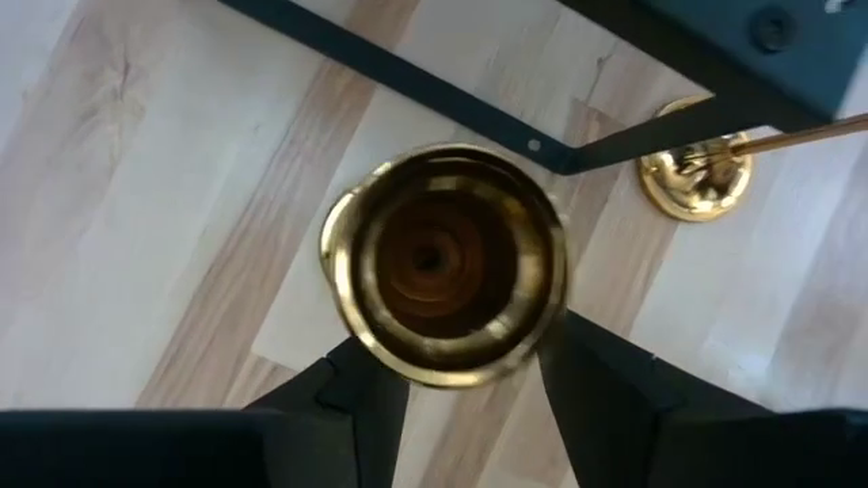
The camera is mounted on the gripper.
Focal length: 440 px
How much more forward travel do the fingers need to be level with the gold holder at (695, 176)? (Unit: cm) Approximately 13.3 centimeters
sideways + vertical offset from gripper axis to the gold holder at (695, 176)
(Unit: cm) Right: 12.5 centimeters; up: 1.3 centimeters
